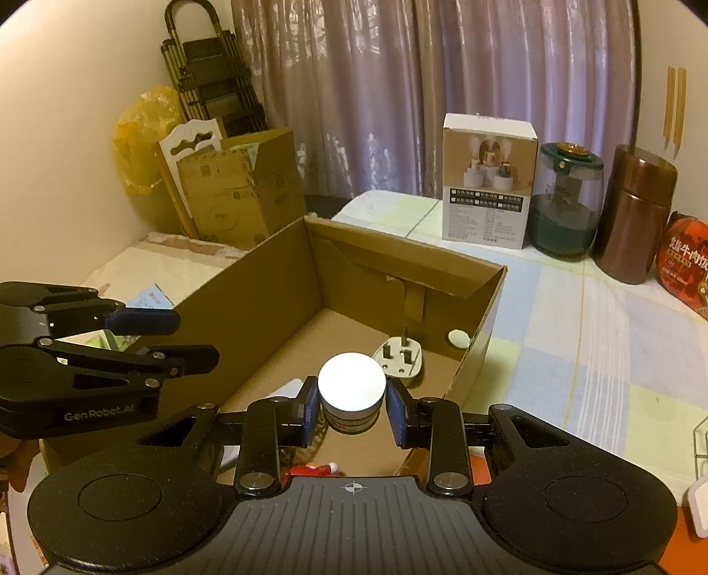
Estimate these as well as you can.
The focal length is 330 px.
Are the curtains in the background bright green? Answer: No, the curtains are a shiny greyish purple.
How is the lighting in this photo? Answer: Bright indoor light, mostly clear
I'm trying to figure out how much farther back the surface at (434, 235) is than the small white-lidded jar at (352, 389). Any idea? Answer: 38.3 cm
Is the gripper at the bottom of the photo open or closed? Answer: It is closed around a small round object with a white top.
